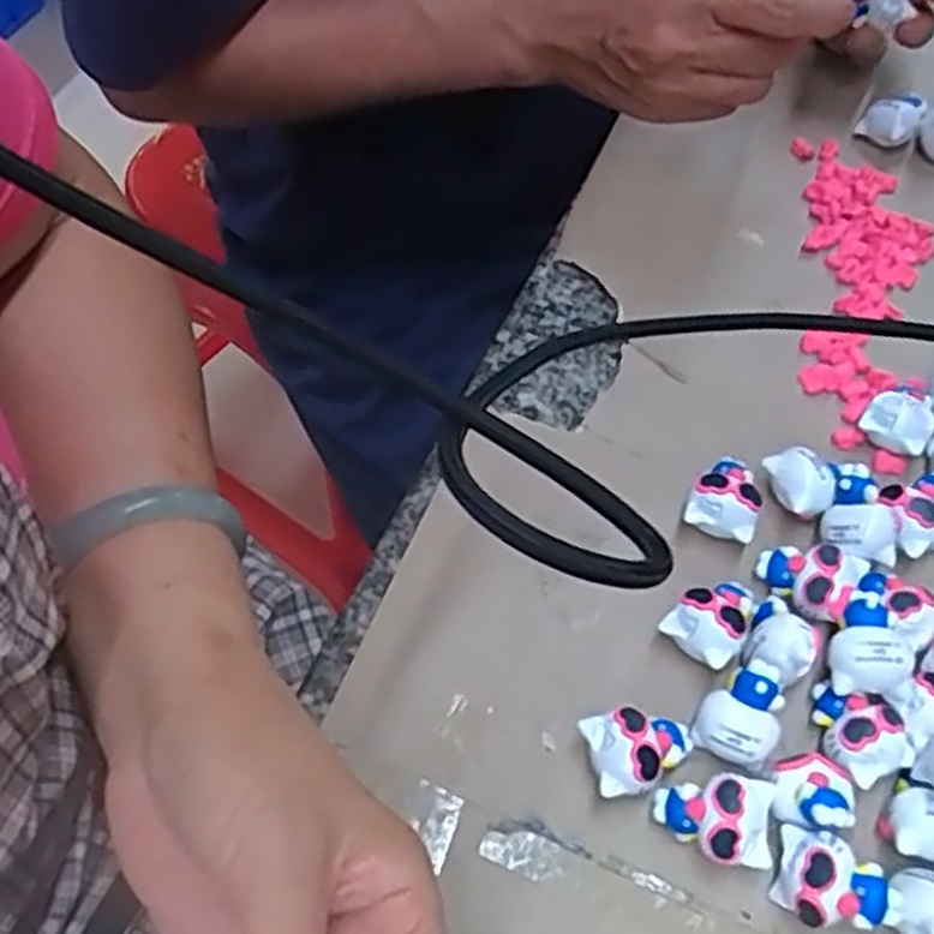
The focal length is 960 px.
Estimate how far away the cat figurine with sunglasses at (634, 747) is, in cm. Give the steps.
Opposite edges: (590, 764), (688, 731)
Real size ≈ 3.3 cm
Apparent size = √((688 − 590)² + (764 − 731)²) = 103 px
Depth = focal length × real size / apparent size = 960 × 3.3 / 103 = 30.8 cm
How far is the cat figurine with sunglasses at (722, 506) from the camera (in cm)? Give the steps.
Opposite edges: (739, 461), (713, 538)
Real size ≈ 3.0 cm
Apparent size = √((739 − 713)² + (538 − 461)²) = 81 px
Depth = focal length × real size / apparent size = 960 × 3.0 / 81 = 35.6 cm
